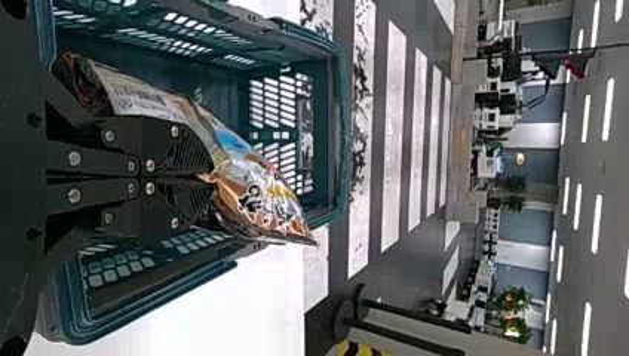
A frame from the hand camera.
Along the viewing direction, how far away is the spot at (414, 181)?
4.11m
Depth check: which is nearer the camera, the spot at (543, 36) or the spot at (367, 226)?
the spot at (367, 226)
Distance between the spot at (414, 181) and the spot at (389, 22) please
1.96m
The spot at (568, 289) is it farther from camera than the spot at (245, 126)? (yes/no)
yes
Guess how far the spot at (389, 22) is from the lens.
3.01m
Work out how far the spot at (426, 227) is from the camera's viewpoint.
4.88m
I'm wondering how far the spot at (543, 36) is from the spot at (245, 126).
15.16m
